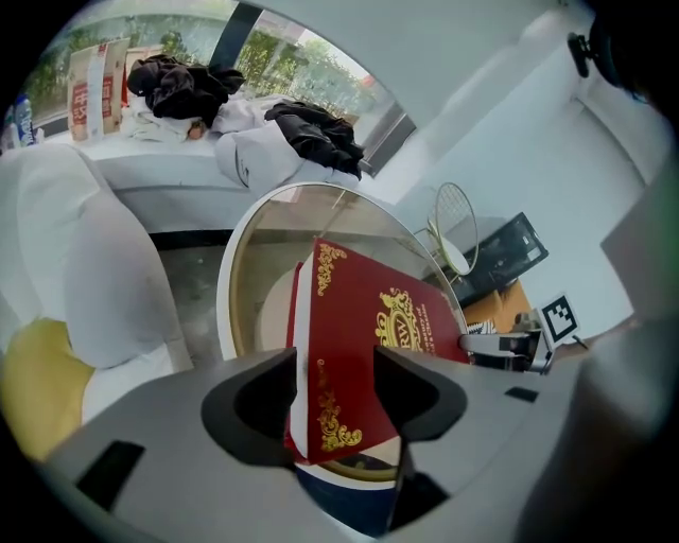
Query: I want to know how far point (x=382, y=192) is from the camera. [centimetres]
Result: 87.9 cm
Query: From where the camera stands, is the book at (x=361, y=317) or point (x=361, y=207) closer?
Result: the book at (x=361, y=317)
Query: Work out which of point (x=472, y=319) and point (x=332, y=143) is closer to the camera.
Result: point (x=332, y=143)
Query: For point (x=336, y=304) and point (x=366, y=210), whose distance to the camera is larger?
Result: point (x=366, y=210)
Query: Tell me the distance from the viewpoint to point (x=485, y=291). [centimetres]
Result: 113.4 cm
